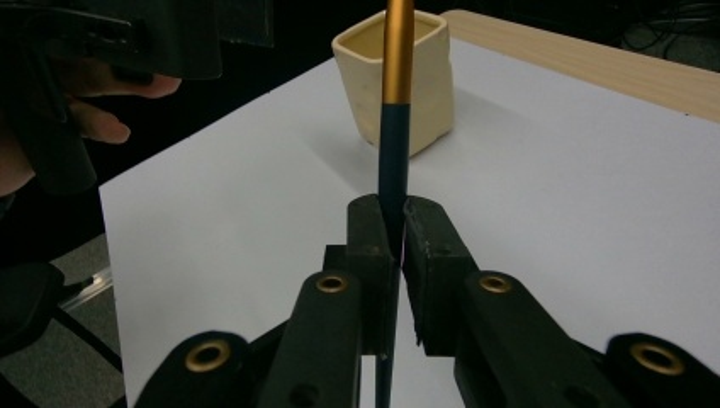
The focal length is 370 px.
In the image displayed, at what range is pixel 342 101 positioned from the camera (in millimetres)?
462

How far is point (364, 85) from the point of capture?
0.307m

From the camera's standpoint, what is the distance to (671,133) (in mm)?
299

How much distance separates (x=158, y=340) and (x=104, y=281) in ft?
4.029

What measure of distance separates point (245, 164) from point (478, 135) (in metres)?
0.257

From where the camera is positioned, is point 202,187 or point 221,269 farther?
point 202,187

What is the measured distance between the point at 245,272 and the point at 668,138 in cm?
36.7

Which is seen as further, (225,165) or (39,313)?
(225,165)

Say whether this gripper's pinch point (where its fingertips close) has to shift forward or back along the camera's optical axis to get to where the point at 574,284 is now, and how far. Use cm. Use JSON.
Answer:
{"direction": "forward", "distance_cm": 12.7}

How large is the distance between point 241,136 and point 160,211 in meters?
0.132

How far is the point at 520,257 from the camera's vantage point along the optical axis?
0.262 meters

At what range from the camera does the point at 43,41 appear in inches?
4.38

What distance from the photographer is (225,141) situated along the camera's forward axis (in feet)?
1.538

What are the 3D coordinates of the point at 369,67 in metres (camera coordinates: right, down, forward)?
(0.008, -0.106, 0.283)

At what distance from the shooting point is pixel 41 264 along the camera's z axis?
368 mm

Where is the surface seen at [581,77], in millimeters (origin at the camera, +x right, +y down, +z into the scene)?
(245, -140, 402)

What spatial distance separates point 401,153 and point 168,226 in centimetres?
36.6

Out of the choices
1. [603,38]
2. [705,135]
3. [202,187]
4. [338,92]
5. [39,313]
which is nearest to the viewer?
[705,135]

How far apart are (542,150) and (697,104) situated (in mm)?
152

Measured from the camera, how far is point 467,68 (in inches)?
17.23

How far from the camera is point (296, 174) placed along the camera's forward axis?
0.389 meters

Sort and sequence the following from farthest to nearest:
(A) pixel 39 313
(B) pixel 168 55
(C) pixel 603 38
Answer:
(C) pixel 603 38 → (A) pixel 39 313 → (B) pixel 168 55

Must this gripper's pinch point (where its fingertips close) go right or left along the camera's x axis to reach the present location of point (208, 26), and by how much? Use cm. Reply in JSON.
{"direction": "left", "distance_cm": 5.4}

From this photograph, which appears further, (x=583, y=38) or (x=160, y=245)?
(x=583, y=38)

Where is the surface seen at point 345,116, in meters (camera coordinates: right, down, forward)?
(-0.015, -0.105, 0.437)

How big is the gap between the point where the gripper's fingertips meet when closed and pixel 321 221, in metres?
0.227

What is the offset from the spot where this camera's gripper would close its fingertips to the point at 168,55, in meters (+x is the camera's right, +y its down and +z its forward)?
(-0.065, -0.052, -0.005)
